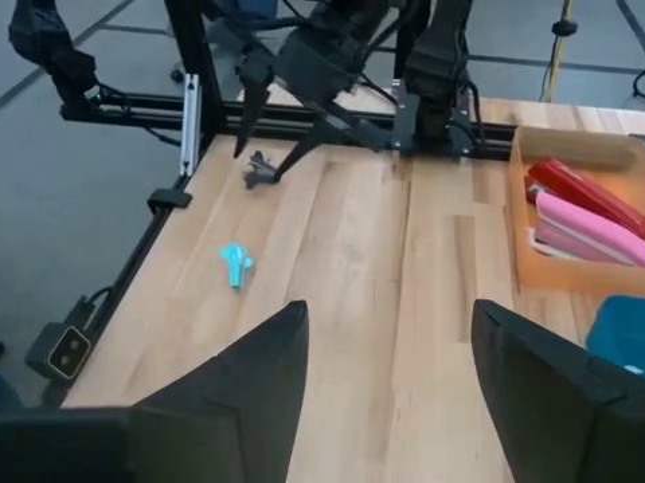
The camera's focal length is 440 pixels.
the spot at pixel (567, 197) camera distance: 0.562m
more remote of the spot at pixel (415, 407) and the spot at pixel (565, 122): the spot at pixel (565, 122)
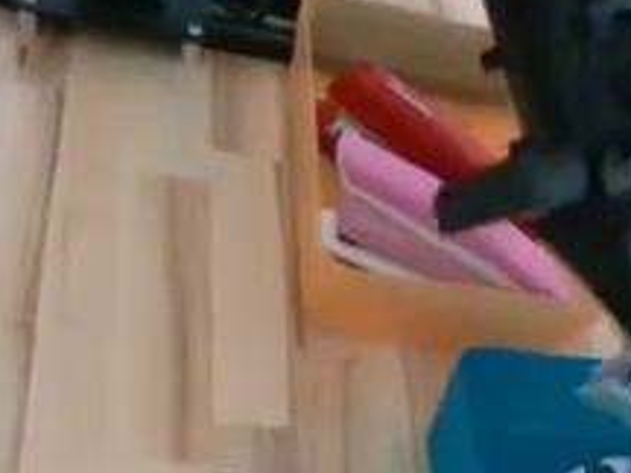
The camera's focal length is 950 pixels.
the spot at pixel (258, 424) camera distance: 0.509m
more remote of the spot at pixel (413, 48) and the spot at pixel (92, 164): the spot at pixel (413, 48)
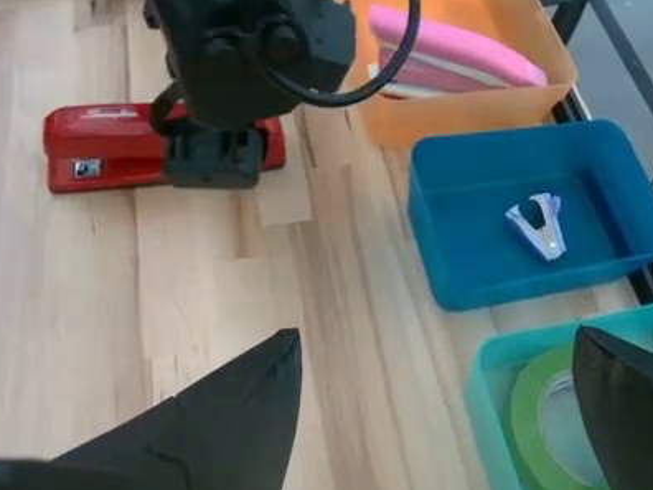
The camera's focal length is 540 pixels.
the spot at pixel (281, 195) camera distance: 0.452m
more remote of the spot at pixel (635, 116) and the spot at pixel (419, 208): the spot at pixel (635, 116)
